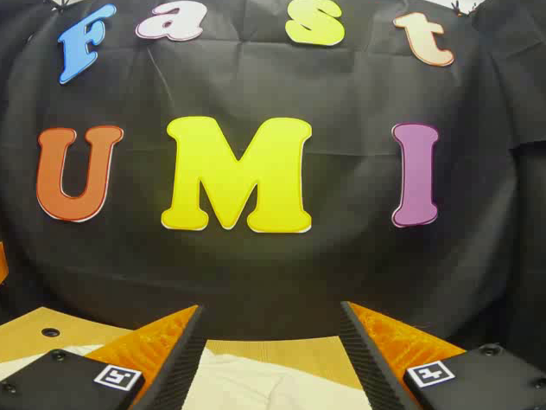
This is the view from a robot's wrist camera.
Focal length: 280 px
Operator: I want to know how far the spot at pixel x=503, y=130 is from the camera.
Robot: ~680 mm
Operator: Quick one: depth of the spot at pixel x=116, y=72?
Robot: ~612 mm
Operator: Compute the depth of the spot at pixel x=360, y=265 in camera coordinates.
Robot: ~653 mm
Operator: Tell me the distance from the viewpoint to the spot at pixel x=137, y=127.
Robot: ~622 mm
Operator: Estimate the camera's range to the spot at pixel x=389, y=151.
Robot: ~658 mm
